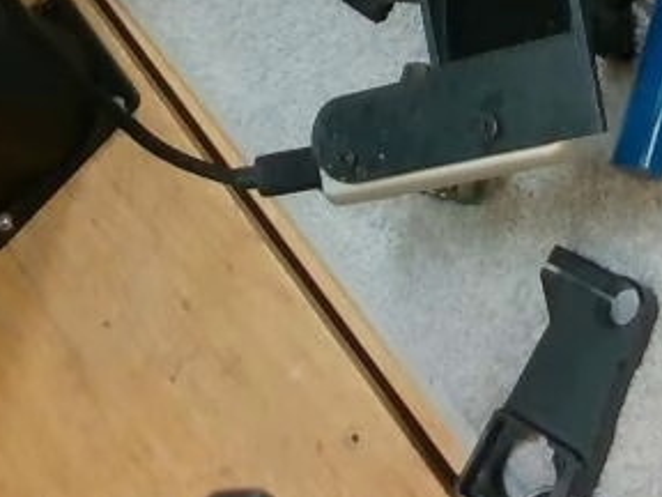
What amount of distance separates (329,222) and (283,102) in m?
0.056

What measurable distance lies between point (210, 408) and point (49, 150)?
13.3 cm

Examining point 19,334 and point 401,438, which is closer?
point 401,438

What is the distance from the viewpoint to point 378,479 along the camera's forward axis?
0.497 meters

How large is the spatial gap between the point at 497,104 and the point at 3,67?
0.263 m

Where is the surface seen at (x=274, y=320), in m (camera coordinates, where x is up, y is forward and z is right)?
(-0.027, 0.534, -0.021)

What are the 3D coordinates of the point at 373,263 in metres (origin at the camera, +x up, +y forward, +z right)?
(-0.006, 0.516, 0.016)

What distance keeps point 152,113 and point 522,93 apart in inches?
10.48

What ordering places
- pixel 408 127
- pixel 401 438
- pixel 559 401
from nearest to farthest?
pixel 408 127 → pixel 559 401 → pixel 401 438

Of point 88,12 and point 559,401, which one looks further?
point 88,12

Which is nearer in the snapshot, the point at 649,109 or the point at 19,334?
the point at 649,109

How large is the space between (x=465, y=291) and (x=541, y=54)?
162 millimetres

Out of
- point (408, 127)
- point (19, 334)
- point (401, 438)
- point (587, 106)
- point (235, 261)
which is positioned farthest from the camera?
point (19, 334)

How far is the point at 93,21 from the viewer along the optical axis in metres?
0.615

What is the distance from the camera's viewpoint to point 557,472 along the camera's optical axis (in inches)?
17.76

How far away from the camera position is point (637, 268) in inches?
18.28

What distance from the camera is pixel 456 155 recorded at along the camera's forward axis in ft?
1.185

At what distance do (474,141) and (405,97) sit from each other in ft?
0.077

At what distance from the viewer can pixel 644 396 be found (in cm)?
45.5

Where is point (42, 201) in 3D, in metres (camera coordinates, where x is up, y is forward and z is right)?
(0.020, 0.604, -0.121)

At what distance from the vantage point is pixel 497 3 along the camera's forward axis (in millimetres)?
356

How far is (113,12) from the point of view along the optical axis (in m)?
0.610

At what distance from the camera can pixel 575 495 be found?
447 mm
